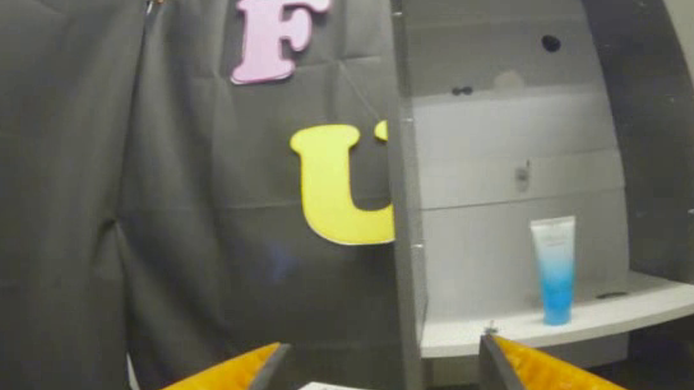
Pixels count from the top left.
In the actual world, the surface at column 226, row 278 is how far from the surface at column 438, row 204?
The estimated distance from the surface at column 438, row 204 to the surface at column 226, row 278 is 55.4 cm.
Please tell me the depth of the surface at column 226, row 278 as seen from the camera.
The distance from the camera to the surface at column 226, row 278 is 94.1 cm.
distance from camera to the surface at column 240, row 60?
The range from the camera to the surface at column 240, row 60 is 105.5 cm.
Measure the surface at column 176, row 368 to the surface at column 291, row 235, straight line.
From the surface at column 176, row 368 to the surface at column 291, row 235 it is 54.8 cm.
What distance separates the surface at column 291, row 235 from the camera?
The surface at column 291, row 235 has a depth from the camera of 92.5 cm.
What's the 3D distance the surface at column 240, row 60 to the surface at column 288, row 17?
The Euclidean distance from the surface at column 240, row 60 to the surface at column 288, row 17 measures 20.9 cm.
